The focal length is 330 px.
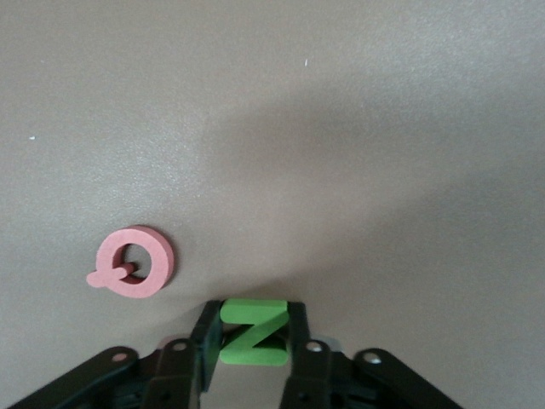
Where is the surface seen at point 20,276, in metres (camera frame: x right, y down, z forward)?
(-0.121, 0.032, 0.155)

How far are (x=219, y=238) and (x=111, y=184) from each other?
2.13 inches

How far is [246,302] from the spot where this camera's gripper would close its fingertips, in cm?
2.3

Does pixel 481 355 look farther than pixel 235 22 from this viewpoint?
Yes

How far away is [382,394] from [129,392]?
3.12 inches

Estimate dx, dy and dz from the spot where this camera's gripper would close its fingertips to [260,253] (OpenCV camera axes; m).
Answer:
(0.003, -0.041, -0.012)

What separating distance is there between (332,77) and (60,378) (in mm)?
145

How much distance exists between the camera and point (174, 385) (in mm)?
89

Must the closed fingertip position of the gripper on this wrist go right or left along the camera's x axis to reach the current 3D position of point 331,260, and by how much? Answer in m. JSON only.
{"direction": "right", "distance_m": 0.036}

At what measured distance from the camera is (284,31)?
13.7 centimetres

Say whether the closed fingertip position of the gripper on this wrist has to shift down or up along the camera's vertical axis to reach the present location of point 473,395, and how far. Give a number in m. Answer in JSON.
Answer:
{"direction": "down", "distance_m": 0.032}

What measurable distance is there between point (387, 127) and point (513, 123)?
5.6 cm

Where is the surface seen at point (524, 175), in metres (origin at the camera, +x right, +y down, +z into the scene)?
(0.112, -0.015, 0.146)

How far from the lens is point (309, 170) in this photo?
0.146m

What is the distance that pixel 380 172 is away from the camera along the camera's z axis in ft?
0.480

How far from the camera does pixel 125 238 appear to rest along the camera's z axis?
0.144m

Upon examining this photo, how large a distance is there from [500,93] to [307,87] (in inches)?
3.27

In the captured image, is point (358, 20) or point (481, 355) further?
point (481, 355)

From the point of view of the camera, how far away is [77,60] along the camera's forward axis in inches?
5.50

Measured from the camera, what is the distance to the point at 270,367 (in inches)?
6.37

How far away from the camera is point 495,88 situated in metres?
0.140

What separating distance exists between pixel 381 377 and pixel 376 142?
0.092 meters

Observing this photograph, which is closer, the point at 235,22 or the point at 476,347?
the point at 235,22

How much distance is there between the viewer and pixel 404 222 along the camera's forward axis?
150mm

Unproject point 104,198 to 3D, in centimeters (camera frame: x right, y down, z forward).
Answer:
(-7.8, -0.4, 14.9)
